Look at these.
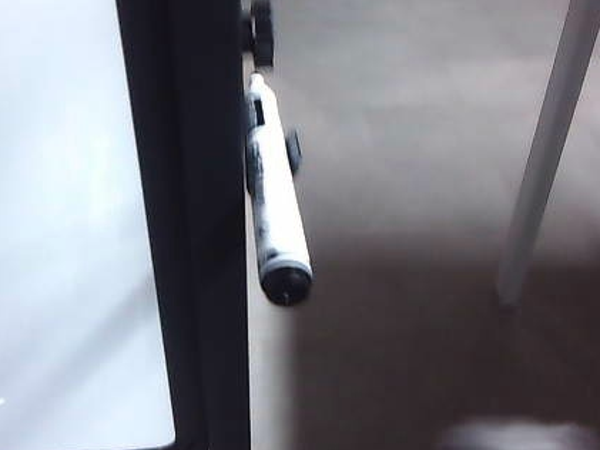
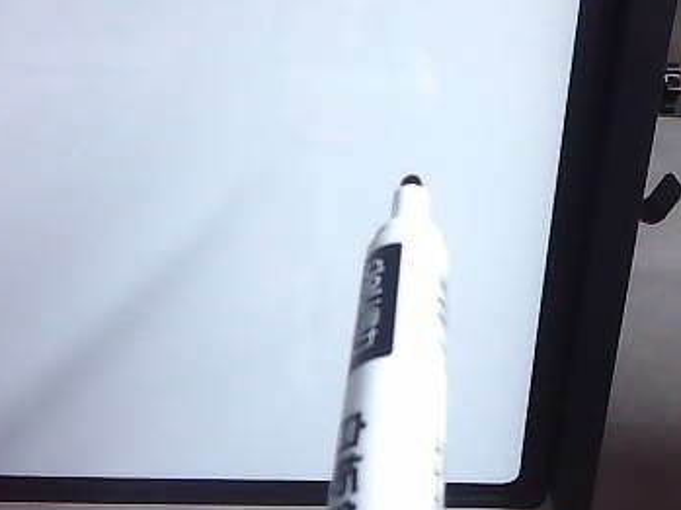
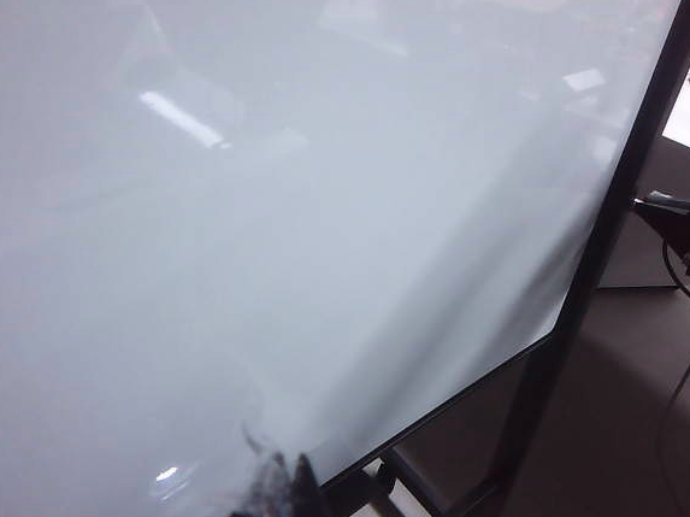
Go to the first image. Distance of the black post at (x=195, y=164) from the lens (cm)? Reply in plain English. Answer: The camera is separated from the black post at (x=195, y=164) by 21 cm.
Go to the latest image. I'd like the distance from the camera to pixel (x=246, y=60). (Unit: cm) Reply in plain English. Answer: Relative to the camera, pixel (x=246, y=60) sits at a depth of 26 cm.
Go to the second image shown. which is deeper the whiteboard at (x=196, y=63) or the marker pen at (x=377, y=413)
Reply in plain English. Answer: From the camera's viewpoint, the farther of the whiteboard at (x=196, y=63) and the marker pen at (x=377, y=413) is the whiteboard.
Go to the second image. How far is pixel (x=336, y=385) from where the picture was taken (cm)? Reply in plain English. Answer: The distance between the lens and pixel (x=336, y=385) is 46 cm.
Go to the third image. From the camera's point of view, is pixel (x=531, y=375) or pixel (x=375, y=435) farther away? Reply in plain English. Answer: Out of pixel (x=375, y=435) and pixel (x=531, y=375), the one further from the camera is pixel (x=531, y=375).
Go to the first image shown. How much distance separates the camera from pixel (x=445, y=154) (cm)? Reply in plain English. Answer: The estimated depth of pixel (x=445, y=154) from the camera is 170 cm.
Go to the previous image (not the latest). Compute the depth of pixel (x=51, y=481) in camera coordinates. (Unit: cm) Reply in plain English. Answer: The camera sees pixel (x=51, y=481) at a depth of 49 cm.
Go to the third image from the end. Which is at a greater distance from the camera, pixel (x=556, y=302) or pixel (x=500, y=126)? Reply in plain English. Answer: Seen from the camera, of pixel (x=556, y=302) and pixel (x=500, y=126) the further one is pixel (x=500, y=126).
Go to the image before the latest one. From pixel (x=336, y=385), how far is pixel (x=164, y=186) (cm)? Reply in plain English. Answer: The 3D distance between pixel (x=336, y=385) and pixel (x=164, y=186) comes to 13 cm.
